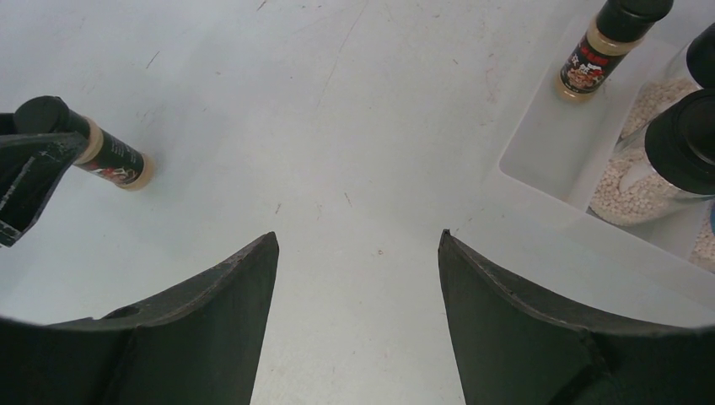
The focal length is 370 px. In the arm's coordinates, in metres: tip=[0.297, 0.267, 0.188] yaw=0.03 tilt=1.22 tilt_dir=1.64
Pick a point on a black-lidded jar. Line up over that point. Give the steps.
Black-lidded jar: at (110, 159)
Going straight down, the gripper lands at: (380, 287)
Error right in the image ≈ -0.218 m
Error up in the image ≈ 0.098 m
Image right, in the arm's axes = (cos(yaw), sin(yaw)) = (cos(0.03), sin(0.03)) = (1.000, 0.030)
Image up, in the arm's axes = (-sin(yaw), cos(yaw)) = (-0.030, 1.000)
Move = error right × image right + error up × image up = -0.218 × (1.000, 0.030) + 0.098 × (-0.030, 1.000) = (-0.221, 0.091) m
Target = tip + move = (0.297, 0.267) + (-0.221, 0.091) = (0.076, 0.358) m
Distance to move = √((-0.221)² + 0.091²) = 0.239 m
Already lined up (within 0.02 m)? 0.239 ≥ 0.02, so no
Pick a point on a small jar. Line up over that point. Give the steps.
Small jar: at (658, 176)
Going straight down, the gripper lands at: (380, 287)
Error right in the image ≈ 0.189 m
Error up in the image ≈ 0.060 m
Image right, in the arm's axes = (cos(yaw), sin(yaw)) = (cos(0.03), sin(0.03)) = (1.000, 0.030)
Image up, in the arm's axes = (-sin(yaw), cos(yaw)) = (-0.030, 1.000)
Move = error right × image right + error up × image up = 0.189 × (1.000, 0.030) + 0.060 × (-0.030, 1.000) = (0.187, 0.066) m
Target = tip + move = (0.297, 0.267) + (0.187, 0.066) = (0.484, 0.333) m
Distance to move = √(0.187² + 0.066²) = 0.198 m
Already lined up (within 0.02 m)? 0.198 ≥ 0.02, so no
